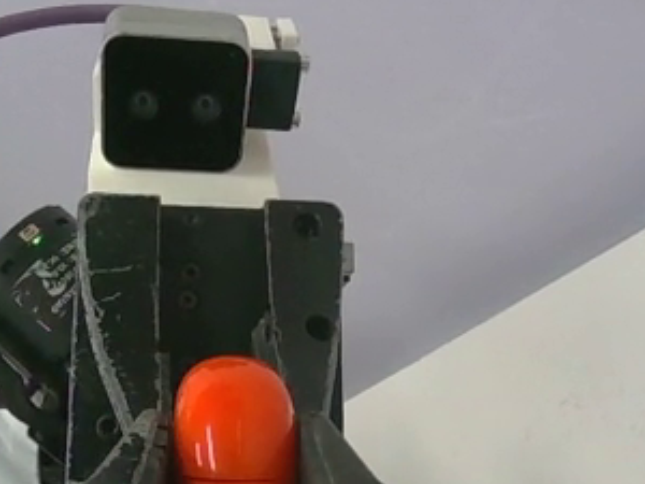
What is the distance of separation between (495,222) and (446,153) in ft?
0.28

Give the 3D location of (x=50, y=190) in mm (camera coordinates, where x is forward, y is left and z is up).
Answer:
(739, 244, 46)

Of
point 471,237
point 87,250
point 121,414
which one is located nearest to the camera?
point 121,414

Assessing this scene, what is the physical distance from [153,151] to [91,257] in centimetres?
5.1

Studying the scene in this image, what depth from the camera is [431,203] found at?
79.9cm

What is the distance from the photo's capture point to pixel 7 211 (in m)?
0.74

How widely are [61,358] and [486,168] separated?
574 mm

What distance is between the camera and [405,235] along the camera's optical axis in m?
0.81

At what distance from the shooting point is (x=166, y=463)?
5.11 inches

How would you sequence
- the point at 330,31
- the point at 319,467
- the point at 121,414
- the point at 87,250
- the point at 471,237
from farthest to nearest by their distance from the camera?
the point at 471,237 → the point at 330,31 → the point at 87,250 → the point at 121,414 → the point at 319,467

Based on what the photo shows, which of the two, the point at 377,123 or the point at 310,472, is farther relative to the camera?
the point at 377,123

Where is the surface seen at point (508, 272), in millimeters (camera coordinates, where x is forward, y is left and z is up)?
(832, -179, -31)

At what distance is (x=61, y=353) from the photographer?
287 millimetres

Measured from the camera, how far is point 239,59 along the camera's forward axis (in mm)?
237

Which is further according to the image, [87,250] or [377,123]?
[377,123]

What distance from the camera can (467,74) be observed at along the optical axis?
2.515 feet

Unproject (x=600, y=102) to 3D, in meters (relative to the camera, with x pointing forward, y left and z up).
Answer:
(0.792, -0.248, 0.123)

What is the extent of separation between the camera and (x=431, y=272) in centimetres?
82.1

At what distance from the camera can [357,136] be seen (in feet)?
2.53

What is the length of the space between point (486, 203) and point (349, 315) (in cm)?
16.7

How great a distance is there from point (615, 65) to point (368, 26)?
22.5 centimetres

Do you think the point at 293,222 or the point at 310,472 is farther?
the point at 293,222

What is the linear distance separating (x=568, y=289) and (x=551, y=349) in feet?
0.27
